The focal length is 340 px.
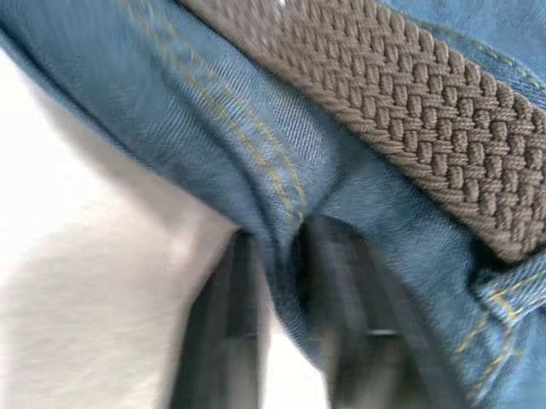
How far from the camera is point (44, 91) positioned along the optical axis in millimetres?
97

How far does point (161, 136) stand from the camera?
92mm

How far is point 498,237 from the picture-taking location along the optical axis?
83 millimetres

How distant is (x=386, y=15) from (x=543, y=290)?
86 mm

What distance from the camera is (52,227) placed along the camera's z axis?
95 millimetres

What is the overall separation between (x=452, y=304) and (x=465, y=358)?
0.51 inches

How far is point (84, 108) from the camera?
0.315ft

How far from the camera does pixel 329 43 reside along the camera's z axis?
0.101 meters

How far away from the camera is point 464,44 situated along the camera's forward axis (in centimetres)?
10.8

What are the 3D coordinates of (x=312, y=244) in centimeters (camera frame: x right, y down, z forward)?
(0.9, 1.0, 7.7)

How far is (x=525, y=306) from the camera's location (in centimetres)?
8.1

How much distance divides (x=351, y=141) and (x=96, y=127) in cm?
7.5

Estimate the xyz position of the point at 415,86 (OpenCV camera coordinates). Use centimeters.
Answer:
(4.0, -3.2, 9.3)

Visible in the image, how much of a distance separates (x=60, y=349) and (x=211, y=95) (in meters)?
0.081

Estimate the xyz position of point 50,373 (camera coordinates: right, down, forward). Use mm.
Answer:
(-60, 46, 88)

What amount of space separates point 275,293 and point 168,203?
0.041m

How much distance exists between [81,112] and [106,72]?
0.014 meters

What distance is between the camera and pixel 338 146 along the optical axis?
0.100 metres
